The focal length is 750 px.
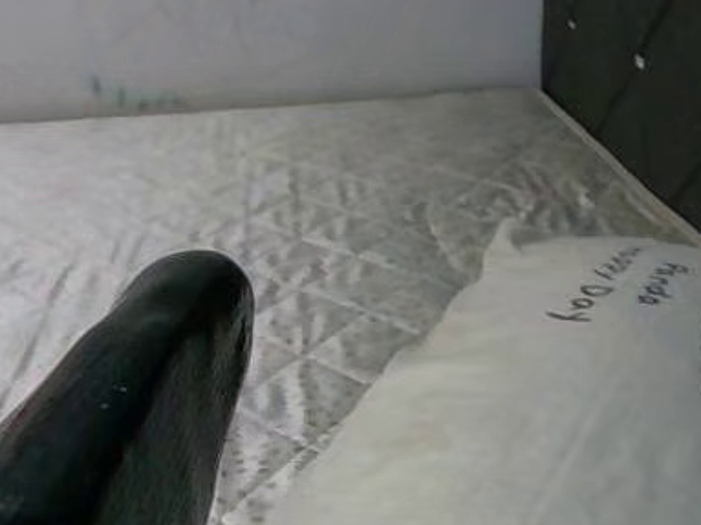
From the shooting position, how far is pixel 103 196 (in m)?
1.113

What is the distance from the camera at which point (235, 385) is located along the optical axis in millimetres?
103

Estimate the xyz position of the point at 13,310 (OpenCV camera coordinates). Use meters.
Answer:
(-0.369, 0.053, 0.870)

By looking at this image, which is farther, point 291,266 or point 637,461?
point 291,266

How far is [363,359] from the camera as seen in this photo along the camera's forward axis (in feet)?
2.436

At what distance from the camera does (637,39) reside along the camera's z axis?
997 millimetres

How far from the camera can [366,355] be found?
2.455 ft

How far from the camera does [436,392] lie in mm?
467

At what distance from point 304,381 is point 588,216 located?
47.6 centimetres

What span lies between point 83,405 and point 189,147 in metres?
1.240

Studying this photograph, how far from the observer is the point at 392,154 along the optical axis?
3.904ft

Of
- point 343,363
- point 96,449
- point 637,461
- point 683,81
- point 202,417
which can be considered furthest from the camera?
point 683,81

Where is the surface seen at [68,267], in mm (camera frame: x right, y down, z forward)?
(-337, 6, 943)

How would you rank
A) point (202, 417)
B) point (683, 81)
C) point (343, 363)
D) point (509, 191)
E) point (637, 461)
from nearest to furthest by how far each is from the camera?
point (202, 417), point (637, 461), point (343, 363), point (683, 81), point (509, 191)

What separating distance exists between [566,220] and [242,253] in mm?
424

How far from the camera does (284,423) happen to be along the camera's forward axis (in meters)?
0.672

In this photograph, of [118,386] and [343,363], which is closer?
[118,386]

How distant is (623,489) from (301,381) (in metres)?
0.401

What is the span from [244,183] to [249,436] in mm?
539

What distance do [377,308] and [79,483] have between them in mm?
761

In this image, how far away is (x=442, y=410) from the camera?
446 mm

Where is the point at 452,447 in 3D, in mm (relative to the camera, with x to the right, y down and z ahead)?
(58, 104, 413)

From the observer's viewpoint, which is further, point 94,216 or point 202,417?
point 94,216
